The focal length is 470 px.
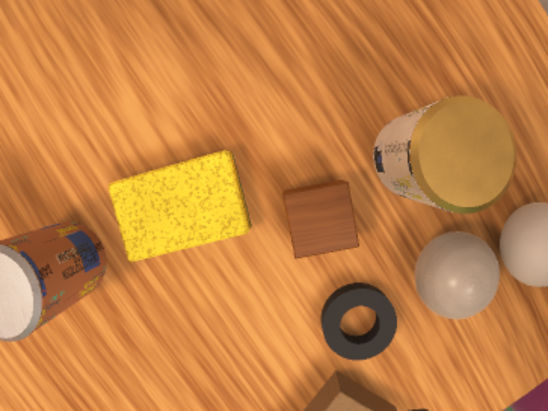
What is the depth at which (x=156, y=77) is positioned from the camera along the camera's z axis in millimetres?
367

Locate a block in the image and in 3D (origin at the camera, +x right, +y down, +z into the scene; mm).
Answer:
(320,218), at (32, 9, 327)

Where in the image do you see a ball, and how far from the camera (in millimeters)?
(456, 275), 311 millimeters

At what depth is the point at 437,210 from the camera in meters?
0.371

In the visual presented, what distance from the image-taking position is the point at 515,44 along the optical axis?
35.6 cm

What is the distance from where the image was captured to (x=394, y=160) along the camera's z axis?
289 millimetres

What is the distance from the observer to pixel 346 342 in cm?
36.3

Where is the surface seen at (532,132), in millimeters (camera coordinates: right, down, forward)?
(220, -65, 362)

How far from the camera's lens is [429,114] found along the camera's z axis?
0.247m

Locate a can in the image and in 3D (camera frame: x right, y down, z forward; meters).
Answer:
(447, 154), at (0.094, -0.028, 0.246)

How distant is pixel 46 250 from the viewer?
0.292m

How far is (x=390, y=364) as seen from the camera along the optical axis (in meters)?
0.383

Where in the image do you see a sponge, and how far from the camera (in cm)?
(180,206), 34.7 cm
